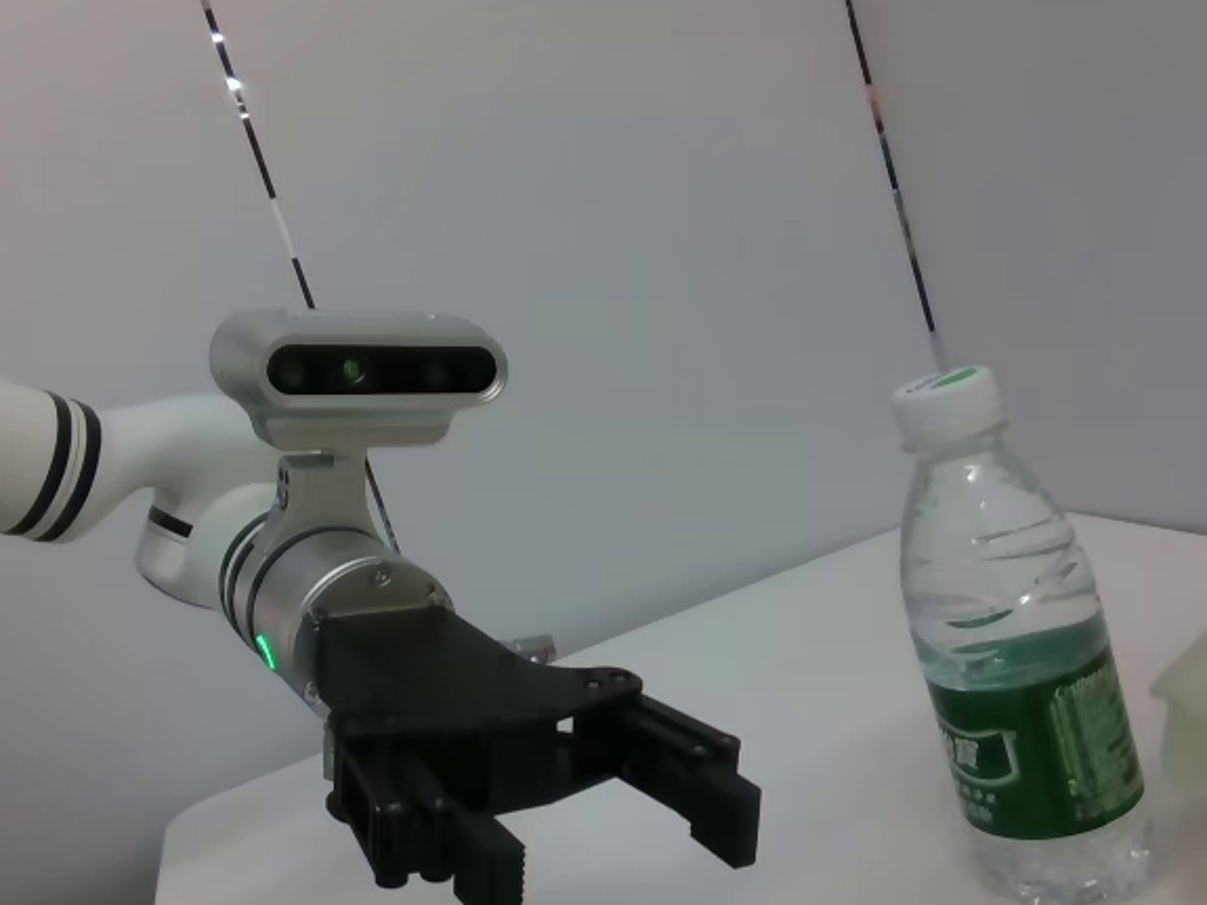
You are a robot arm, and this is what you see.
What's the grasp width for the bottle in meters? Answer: 0.060 m
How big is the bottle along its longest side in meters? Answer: 0.183 m
